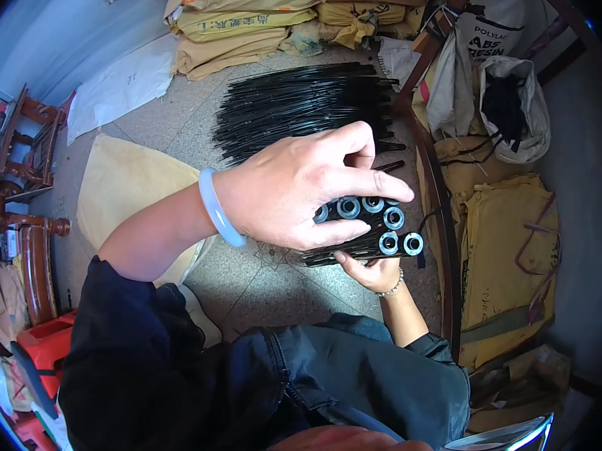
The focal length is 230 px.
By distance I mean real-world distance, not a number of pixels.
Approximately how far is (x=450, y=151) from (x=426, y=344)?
624 mm

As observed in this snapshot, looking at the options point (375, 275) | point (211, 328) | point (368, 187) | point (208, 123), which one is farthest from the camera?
point (208, 123)

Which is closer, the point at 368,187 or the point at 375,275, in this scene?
the point at 368,187

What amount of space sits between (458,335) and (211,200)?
799 millimetres

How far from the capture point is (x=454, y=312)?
22.02 inches

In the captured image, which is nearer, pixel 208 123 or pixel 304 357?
pixel 304 357

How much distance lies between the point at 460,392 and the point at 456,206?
65.3 cm

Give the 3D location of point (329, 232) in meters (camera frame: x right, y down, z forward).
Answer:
(0.021, 0.005, 0.169)

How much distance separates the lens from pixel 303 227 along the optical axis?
159 mm

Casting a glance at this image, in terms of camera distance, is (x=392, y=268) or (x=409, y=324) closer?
(x=392, y=268)

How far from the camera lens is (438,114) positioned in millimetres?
510

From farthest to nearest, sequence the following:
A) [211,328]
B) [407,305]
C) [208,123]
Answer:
1. [208,123]
2. [211,328]
3. [407,305]

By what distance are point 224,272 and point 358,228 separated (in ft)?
2.05

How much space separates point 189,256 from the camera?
649 mm

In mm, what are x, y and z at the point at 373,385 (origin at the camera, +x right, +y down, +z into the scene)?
(83, 179, 204)

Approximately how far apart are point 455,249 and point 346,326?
18.55 inches

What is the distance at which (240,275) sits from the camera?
70.9 cm

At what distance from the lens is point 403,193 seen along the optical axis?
6.34 inches

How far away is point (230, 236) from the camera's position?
16.2cm

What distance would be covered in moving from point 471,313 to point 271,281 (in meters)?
0.73

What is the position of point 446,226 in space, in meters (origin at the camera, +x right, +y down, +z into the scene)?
(0.422, 0.006, 0.576)

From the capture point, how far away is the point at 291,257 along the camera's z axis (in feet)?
2.34

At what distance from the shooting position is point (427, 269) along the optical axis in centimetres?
71.3
